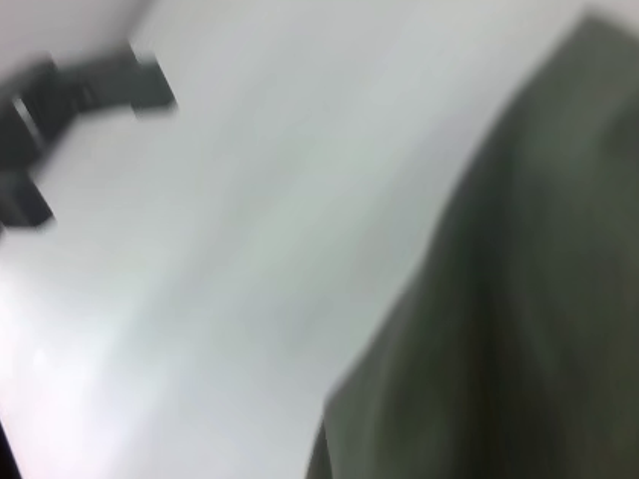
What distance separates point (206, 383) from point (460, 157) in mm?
186

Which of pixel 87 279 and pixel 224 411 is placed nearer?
pixel 224 411

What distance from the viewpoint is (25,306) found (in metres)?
0.692

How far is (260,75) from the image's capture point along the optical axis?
0.597m

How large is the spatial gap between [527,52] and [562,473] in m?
0.211

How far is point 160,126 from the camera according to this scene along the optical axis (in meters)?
0.665

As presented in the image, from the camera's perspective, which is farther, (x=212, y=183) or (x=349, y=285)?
(x=212, y=183)

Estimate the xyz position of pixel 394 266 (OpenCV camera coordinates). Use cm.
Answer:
(3.6, 1.3, 44.0)

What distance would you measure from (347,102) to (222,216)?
0.106 m

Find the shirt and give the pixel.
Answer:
[583, 362]

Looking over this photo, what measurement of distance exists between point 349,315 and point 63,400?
0.799ft

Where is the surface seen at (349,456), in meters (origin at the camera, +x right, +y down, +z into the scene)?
(0.011, 0.080, 0.336)

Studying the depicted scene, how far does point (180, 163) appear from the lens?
0.623 metres

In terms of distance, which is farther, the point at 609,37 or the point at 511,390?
the point at 609,37

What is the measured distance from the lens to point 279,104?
0.569 meters

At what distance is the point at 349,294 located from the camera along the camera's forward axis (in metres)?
0.454

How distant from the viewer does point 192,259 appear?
22.18 inches

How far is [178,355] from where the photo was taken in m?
0.531
